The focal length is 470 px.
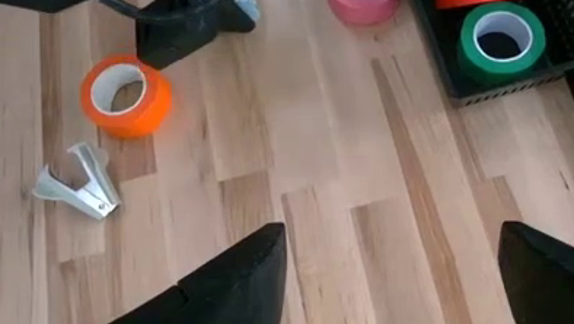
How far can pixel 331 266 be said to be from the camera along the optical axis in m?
0.326

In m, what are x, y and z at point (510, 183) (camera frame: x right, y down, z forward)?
(0.160, 0.015, 0.318)

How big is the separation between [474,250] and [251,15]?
251 millimetres

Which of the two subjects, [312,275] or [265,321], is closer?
[265,321]

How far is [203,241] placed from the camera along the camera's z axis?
34.9 cm

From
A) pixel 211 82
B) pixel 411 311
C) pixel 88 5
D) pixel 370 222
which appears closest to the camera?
pixel 411 311

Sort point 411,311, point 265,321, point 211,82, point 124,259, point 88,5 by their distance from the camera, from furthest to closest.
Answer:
point 88,5 > point 211,82 > point 124,259 > point 411,311 > point 265,321

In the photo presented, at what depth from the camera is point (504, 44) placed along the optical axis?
13.31 inches

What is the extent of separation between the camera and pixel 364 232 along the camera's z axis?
1.078 feet

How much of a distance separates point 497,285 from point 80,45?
38.3 cm

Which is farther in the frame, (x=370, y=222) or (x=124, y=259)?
(x=124, y=259)

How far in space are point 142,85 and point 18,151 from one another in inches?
4.25

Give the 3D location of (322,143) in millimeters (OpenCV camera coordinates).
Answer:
(28, -14, 356)

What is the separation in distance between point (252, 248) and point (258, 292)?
0.010m

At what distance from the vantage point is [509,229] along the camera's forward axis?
0.097 metres

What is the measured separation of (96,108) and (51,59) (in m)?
0.091

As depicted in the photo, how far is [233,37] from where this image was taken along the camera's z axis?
39.9 centimetres

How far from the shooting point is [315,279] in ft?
1.068

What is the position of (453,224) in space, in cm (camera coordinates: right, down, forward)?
(11.7, 4.4, 31.8)

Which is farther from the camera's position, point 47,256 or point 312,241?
point 47,256

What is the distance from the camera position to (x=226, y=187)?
0.359 m

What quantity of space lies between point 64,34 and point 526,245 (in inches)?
17.16

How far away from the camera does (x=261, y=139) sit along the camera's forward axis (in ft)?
1.200
